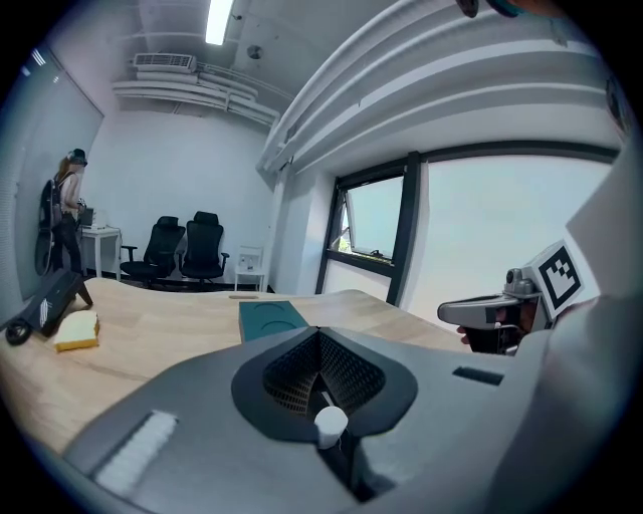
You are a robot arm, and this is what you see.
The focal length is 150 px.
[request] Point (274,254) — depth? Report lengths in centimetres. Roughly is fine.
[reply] 245 centimetres
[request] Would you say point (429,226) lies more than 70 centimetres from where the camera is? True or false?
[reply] true
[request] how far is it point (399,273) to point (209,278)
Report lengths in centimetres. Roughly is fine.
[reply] 199 centimetres
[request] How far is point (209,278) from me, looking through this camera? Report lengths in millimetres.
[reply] 1583 millimetres
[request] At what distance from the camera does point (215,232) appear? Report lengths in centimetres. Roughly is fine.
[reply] 189 centimetres
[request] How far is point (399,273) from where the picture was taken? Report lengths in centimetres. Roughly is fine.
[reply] 97 centimetres
